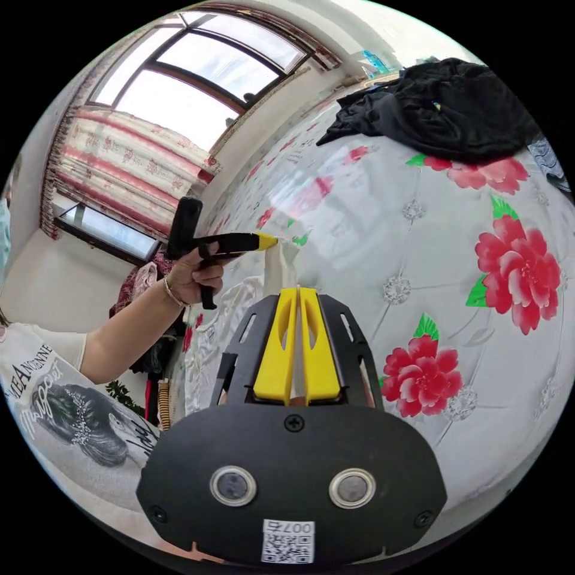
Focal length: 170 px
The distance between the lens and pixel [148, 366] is 90.6 cm.
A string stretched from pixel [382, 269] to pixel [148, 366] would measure 145.6 cm.
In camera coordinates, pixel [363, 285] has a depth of 21.1 cm.
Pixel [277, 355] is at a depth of 7.4 cm.
